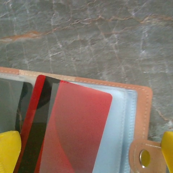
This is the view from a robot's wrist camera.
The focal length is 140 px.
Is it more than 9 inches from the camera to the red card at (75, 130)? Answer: no
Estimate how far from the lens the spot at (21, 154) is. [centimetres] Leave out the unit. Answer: 9.3
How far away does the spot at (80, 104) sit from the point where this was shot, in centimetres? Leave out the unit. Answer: 9.6
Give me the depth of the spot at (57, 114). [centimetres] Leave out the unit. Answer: 9.4
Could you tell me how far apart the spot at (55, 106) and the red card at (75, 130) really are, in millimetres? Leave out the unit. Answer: 21
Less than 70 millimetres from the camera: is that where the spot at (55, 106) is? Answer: no
